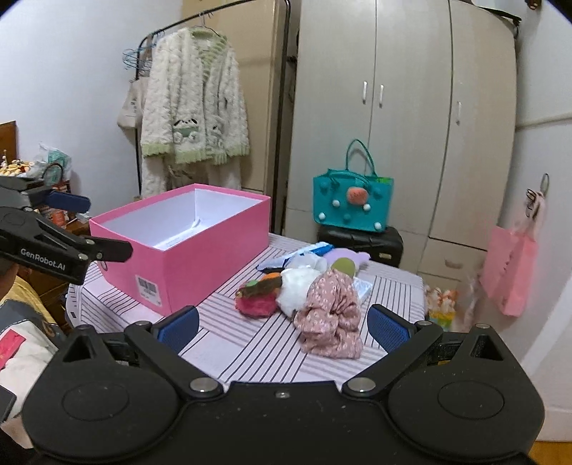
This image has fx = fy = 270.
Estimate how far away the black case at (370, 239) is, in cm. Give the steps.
Actual span ≈ 32.2 cm
Endpoints: (325, 225), (403, 250)
Span in the image = √((403 − 325)² + (250 − 225)²) = 82 px
Depth = focal length × actual span / span in the image = 270 × 32.2 / 82 = 106.0 cm
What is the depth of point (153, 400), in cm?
5.1
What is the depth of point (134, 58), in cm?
105.0
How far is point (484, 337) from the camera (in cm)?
7.7
